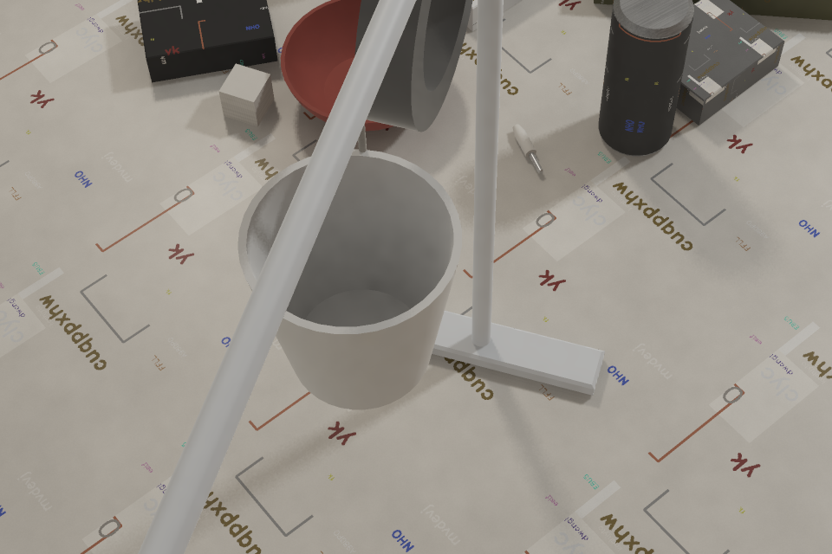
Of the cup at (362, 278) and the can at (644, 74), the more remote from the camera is the can.
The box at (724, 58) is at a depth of 113.1 cm.
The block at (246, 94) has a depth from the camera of 112.3 cm.
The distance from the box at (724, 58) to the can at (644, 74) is 11.8 cm.
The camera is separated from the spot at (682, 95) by 112.8 cm.
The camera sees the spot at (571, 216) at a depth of 109.3 cm.
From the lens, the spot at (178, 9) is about 117.0 cm away.
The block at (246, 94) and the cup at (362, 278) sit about 52.5 cm from each other.
